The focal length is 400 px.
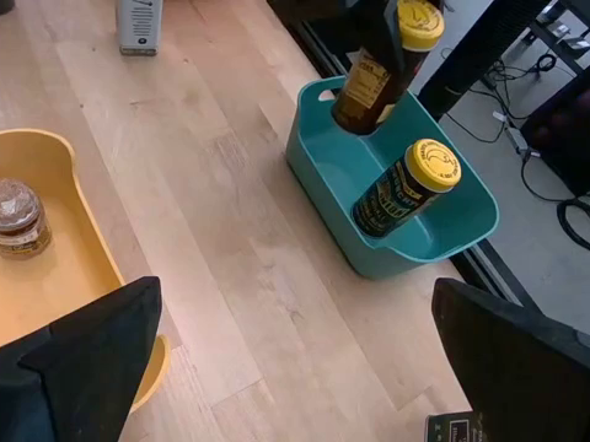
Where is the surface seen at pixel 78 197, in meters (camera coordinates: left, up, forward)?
(0.161, 0.018, 0.282)

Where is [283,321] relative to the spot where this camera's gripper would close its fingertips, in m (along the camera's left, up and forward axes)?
(0.012, -0.068, 0.237)

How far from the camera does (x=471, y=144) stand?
2084mm

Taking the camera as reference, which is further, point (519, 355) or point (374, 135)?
point (374, 135)

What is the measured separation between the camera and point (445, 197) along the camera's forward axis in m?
0.43

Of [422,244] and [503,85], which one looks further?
[503,85]

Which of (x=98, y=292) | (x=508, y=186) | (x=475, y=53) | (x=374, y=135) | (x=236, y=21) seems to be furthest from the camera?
(x=508, y=186)

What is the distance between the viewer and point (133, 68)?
16.69 inches

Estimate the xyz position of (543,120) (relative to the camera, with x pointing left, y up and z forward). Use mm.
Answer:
(-1296, 525, 2203)

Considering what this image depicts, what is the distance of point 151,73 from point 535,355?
1.474 feet

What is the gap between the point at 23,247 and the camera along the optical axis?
10.77 inches

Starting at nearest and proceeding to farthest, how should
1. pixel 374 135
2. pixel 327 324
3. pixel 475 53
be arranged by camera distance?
pixel 327 324
pixel 374 135
pixel 475 53

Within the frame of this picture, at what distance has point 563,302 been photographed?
1.75m

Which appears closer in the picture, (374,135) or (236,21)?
(374,135)

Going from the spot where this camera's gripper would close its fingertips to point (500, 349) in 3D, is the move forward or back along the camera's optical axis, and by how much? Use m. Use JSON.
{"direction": "back", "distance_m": 0.026}

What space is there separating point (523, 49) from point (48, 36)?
10.396 ft

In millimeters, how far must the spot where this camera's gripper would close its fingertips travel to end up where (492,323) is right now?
46

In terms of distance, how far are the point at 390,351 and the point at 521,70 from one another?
9.478ft

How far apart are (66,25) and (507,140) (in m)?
2.27

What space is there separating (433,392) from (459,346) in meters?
0.31

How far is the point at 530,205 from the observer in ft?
6.56

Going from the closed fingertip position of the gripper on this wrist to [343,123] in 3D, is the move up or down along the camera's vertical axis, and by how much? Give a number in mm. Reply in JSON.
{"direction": "up", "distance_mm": 106}

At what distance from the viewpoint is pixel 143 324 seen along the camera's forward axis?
9.0cm

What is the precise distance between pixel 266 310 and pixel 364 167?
0.698ft

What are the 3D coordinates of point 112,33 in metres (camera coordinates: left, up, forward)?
(0.209, 0.215, 0.438)

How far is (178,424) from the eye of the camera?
279 mm

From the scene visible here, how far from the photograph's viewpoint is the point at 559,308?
1.72 m
